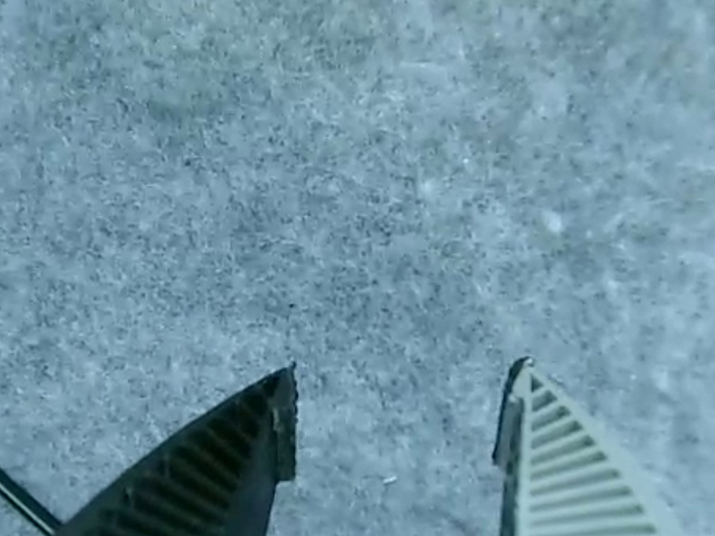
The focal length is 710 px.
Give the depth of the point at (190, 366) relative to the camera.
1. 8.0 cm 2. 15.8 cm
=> 2. 15.8 cm
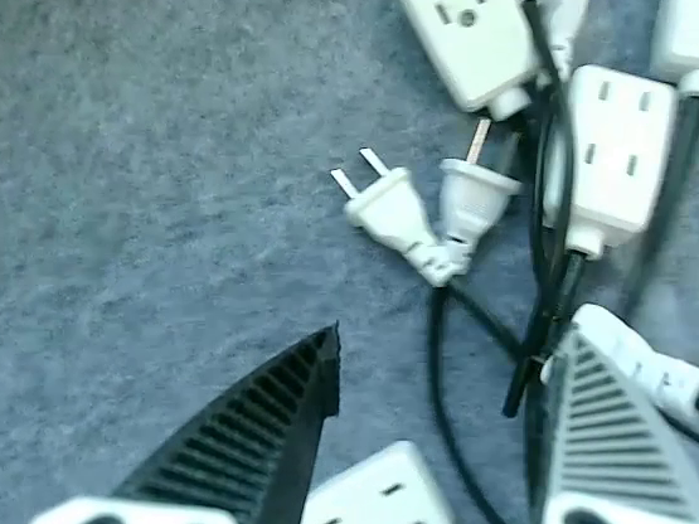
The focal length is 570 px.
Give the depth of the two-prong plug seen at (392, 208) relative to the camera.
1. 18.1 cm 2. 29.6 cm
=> 1. 18.1 cm
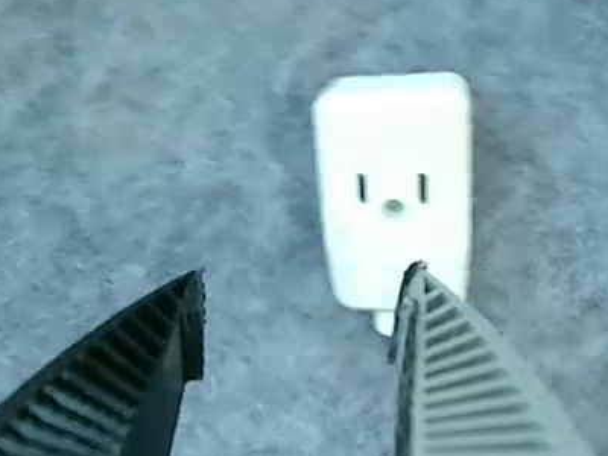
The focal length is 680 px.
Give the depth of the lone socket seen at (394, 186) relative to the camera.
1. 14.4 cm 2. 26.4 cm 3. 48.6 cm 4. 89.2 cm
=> 1. 14.4 cm
